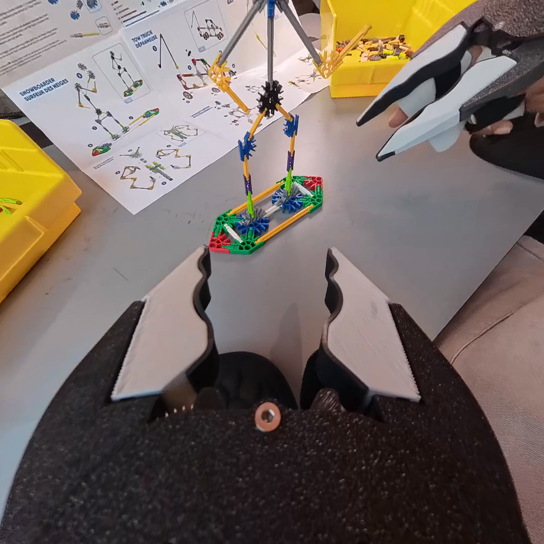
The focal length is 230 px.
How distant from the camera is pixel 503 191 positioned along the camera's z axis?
0.900ft

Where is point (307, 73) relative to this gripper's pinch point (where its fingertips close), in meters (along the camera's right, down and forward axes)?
(0.074, -0.399, 0.322)

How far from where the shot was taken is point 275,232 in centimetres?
25.7

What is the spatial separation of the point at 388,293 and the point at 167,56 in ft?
1.74

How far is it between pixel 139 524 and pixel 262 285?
193 mm

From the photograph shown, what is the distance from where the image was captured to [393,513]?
3.9 centimetres

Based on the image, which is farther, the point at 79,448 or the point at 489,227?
the point at 489,227

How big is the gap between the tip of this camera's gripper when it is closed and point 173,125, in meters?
0.38

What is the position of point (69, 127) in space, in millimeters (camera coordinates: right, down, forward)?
(-315, -224, 354)

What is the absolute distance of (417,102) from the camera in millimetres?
246

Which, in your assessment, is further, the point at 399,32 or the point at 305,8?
the point at 305,8

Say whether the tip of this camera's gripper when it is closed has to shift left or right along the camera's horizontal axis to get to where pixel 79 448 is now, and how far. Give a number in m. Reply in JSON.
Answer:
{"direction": "left", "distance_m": 0.042}

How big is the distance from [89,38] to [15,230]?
1.102 ft

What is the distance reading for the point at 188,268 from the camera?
0.11 m

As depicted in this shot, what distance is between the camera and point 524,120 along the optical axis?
24.2 centimetres

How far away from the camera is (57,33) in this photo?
0.32 m

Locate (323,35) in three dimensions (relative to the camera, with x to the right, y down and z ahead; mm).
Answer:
(109, -500, 483)

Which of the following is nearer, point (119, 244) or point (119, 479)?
point (119, 479)

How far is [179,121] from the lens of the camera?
0.40 meters

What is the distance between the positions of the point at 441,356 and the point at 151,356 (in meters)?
0.09

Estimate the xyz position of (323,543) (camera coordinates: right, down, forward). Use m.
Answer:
(0.008, 0.044, 0.037)

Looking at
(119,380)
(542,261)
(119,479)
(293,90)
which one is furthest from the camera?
(293,90)

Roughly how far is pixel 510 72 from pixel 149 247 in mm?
352

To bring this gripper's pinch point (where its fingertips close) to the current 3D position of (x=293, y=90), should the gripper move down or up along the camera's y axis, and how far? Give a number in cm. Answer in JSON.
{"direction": "up", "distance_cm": 33.7}

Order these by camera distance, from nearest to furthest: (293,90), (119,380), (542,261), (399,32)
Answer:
1. (119,380)
2. (542,261)
3. (293,90)
4. (399,32)

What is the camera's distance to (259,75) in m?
0.48

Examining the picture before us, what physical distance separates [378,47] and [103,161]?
608 millimetres
